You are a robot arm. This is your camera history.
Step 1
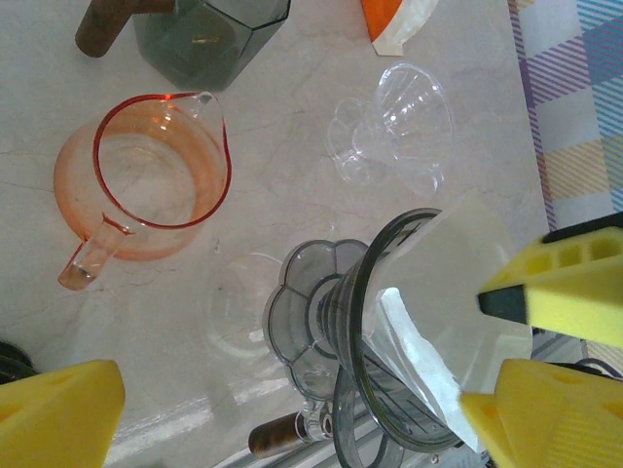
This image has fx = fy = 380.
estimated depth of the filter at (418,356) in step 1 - 141 mm
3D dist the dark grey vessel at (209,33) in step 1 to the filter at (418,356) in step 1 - 228 mm
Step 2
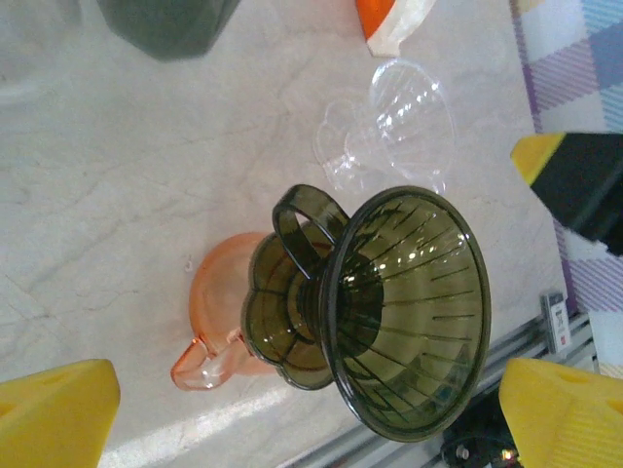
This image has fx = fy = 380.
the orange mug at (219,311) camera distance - 276 mm
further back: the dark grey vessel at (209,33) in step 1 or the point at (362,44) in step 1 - the point at (362,44) in step 1
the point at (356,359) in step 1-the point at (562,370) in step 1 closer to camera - the point at (562,370) in step 1
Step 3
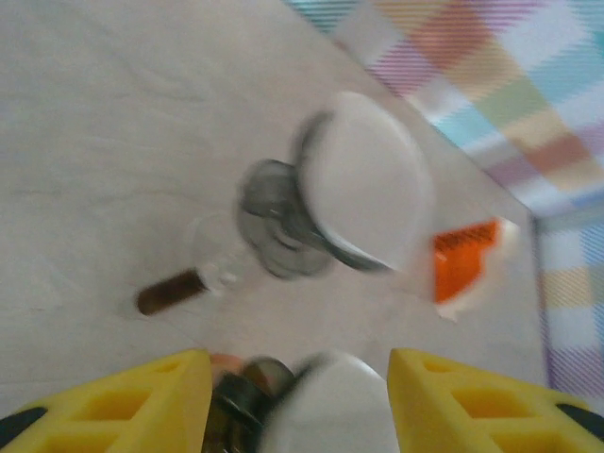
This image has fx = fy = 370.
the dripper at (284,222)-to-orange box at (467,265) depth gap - 270 mm
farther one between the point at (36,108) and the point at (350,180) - the point at (36,108)
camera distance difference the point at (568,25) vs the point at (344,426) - 307 mm
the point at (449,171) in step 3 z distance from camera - 683 mm
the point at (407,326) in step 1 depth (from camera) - 138 mm
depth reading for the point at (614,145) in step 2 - 200 mm
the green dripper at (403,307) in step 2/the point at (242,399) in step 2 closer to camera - the green dripper at (403,307) in step 2
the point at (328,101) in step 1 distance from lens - 392 mm
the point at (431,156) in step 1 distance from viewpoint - 372 mm
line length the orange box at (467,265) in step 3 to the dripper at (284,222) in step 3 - 373 mm
